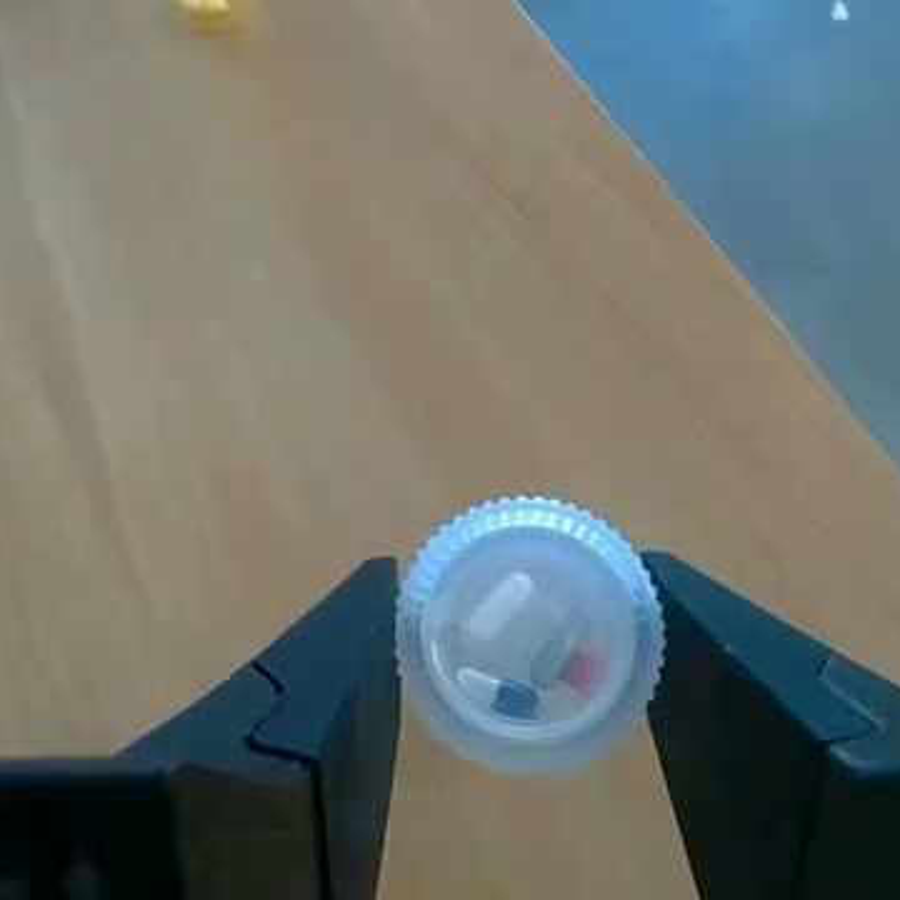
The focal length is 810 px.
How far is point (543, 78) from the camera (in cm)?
19.7
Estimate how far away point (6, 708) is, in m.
0.160
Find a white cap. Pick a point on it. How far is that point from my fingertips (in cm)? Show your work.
Where the fingertips would meet: pixel (525, 589), depth ≈ 10.9 cm
White cap: pixel (526, 603), depth ≈ 9.2 cm
Forward = object depth − fingertip depth = 9.2 − 10.9 = -1.7 cm
Right of the fingertips ≈ -0.2 cm
Down from the fingertips ≈ -0.1 cm
Straight-line distance = √(forward² + right² + down²) = √((-1.7)² + (-0.2)² + (-0.1)²) = 1.7 cm
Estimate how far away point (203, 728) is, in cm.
6.2
